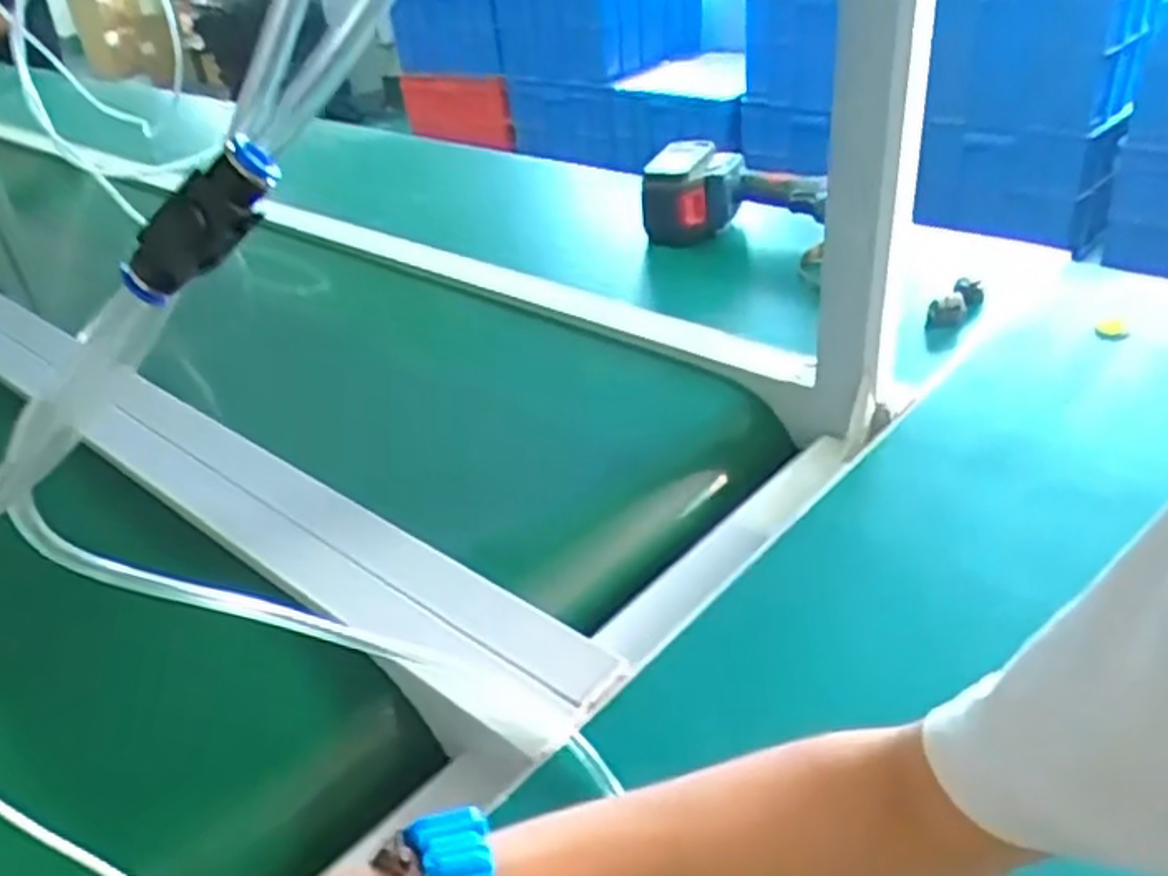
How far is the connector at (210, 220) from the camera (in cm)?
24.2
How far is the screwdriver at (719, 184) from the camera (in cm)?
99.0
